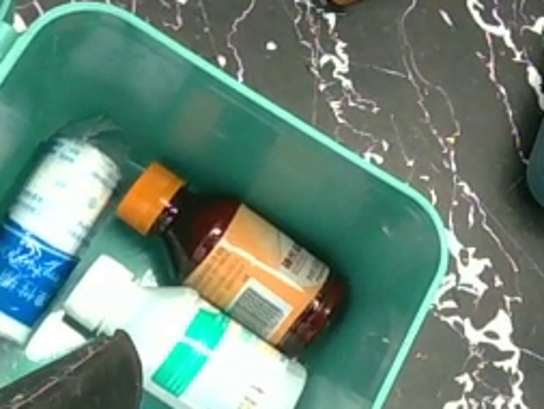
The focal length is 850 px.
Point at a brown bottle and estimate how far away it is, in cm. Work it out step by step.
Location: (228, 252)
Edge pixels: (133, 183), (324, 326)
Size in the image = √((324 - 133)² + (326 - 183)²) = 239 px
True size ≈ 9.9 cm
Depth = focal length × true size / size in the image = 850 × 9.9 / 239 = 35.2 cm
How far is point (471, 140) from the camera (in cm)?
45.4
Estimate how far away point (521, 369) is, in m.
0.442
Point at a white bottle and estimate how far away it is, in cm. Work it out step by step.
Location: (205, 364)
Edge pixels: (152, 395), (212, 309)
Size in the image = √((212 - 152)² + (395 - 309)²) = 105 px
True size ≈ 4.2 cm
Depth = focal length × true size / size in the image = 850 × 4.2 / 105 = 34.0 cm
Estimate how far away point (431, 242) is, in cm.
30.3
